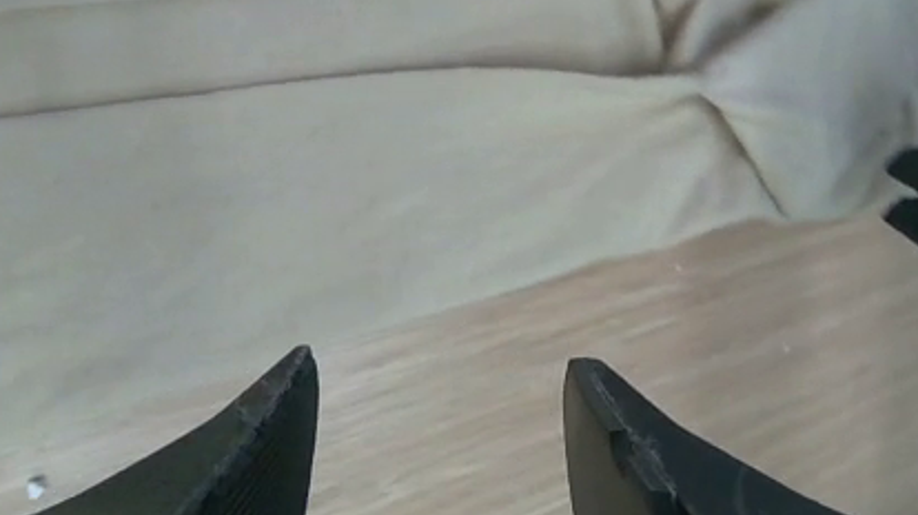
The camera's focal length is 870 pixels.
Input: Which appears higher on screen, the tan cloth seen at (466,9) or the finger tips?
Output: The tan cloth seen at (466,9).
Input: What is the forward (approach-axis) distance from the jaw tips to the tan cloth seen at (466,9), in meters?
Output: Approximately 0.184 m.
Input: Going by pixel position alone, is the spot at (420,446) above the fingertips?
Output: No.
